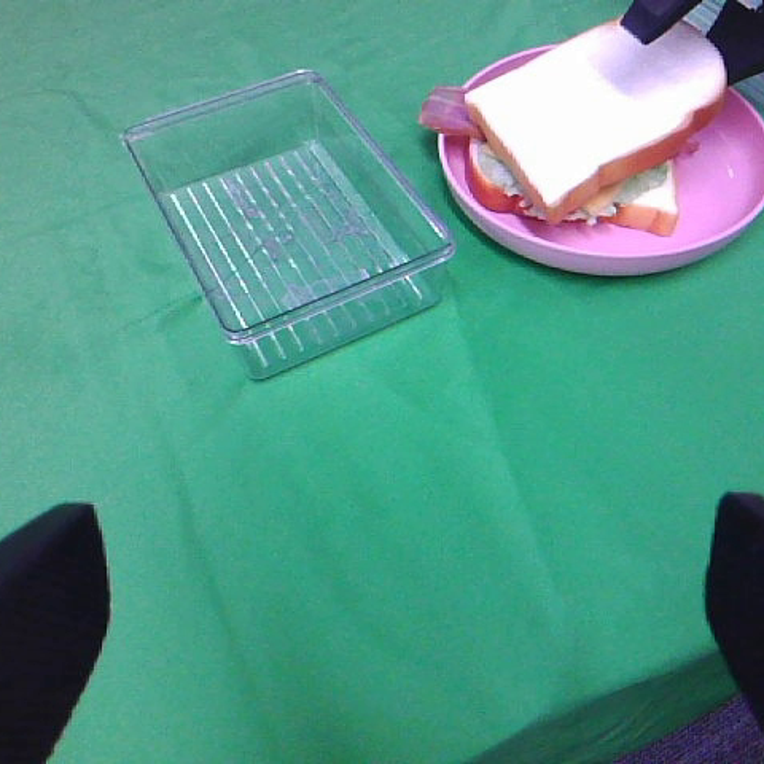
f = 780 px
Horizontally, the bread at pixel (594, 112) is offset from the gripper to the right.
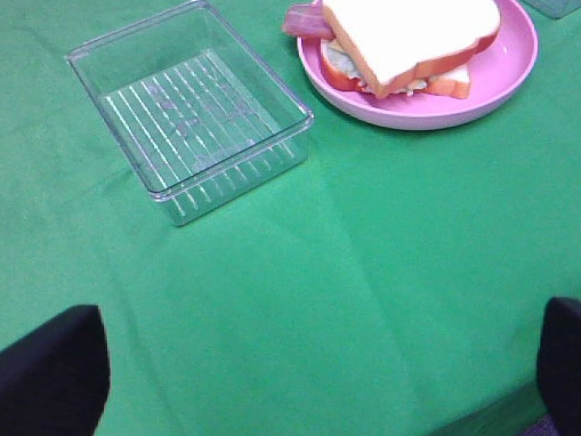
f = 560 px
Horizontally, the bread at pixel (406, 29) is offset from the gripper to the right.
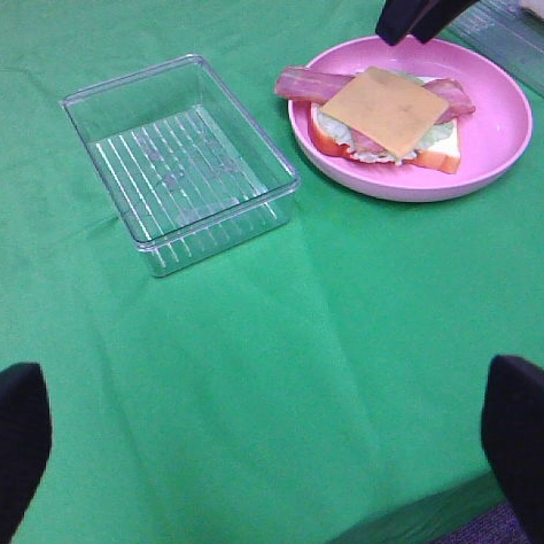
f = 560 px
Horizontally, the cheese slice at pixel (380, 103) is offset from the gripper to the right.
